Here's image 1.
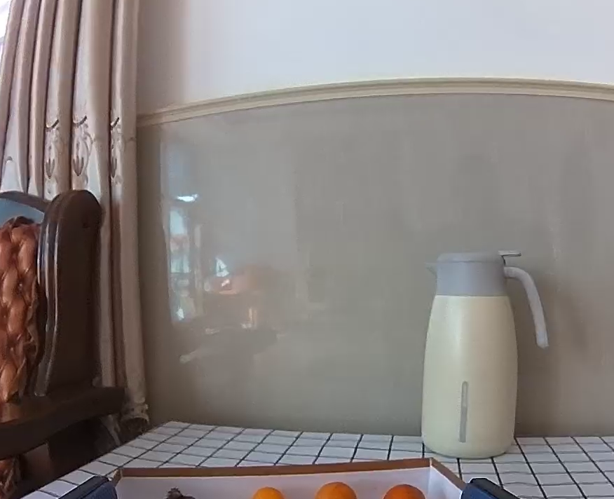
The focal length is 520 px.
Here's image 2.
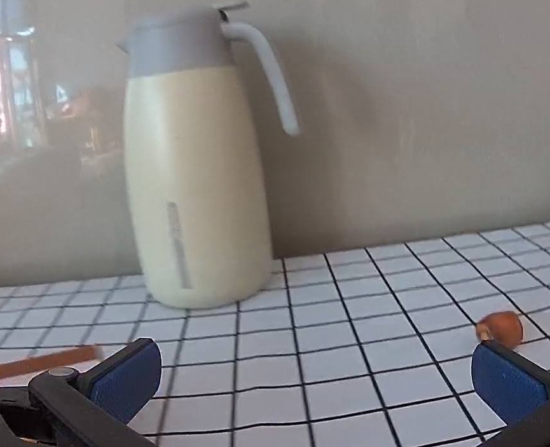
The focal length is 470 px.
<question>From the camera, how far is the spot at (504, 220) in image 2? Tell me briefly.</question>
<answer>About 57.6 cm from the camera.</answer>
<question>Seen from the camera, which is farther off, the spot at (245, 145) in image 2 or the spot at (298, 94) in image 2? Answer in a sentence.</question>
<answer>The spot at (298, 94) in image 2 sits farther back.</answer>
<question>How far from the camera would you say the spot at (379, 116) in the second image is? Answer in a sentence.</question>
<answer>It's roughly 54.1 cm from the lens.</answer>
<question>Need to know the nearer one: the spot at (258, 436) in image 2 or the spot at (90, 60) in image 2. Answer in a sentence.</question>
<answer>The spot at (258, 436) in image 2 is nearer.</answer>
